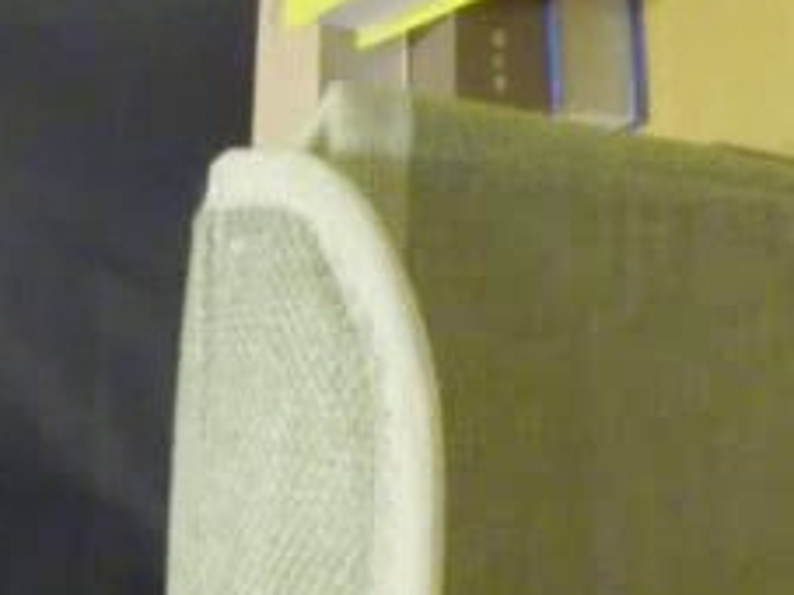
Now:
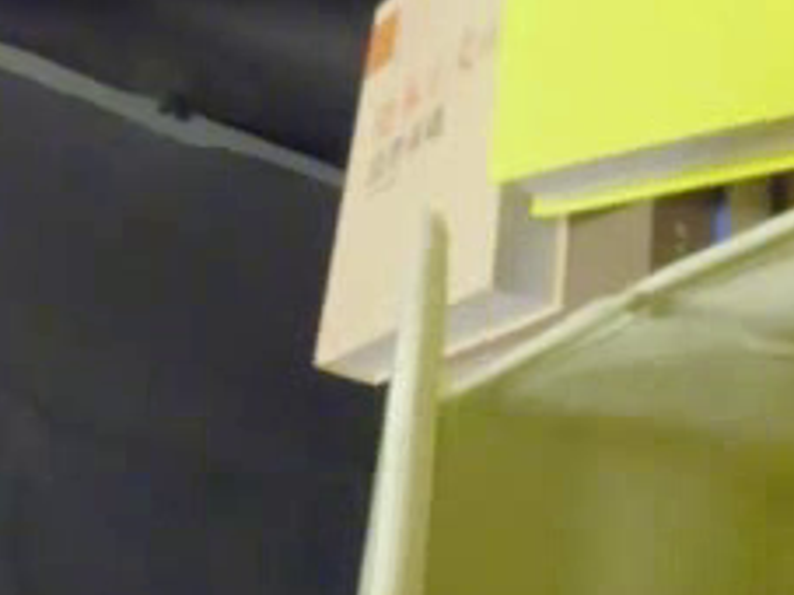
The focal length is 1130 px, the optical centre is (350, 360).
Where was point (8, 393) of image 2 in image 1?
[82, 265]
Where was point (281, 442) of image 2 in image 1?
hidden
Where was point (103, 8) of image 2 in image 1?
out of view
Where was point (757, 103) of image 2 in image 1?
out of view
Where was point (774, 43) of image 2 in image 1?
out of view
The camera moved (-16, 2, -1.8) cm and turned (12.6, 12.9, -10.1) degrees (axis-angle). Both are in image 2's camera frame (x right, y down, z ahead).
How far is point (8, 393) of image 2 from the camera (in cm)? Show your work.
In image 1: (82, 265)
Lens distortion: too large to triangulate
Depth ≈ 92.5 cm
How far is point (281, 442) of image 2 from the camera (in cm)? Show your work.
In image 1: hidden, so can't triangulate
Depth ≈ 100.9 cm
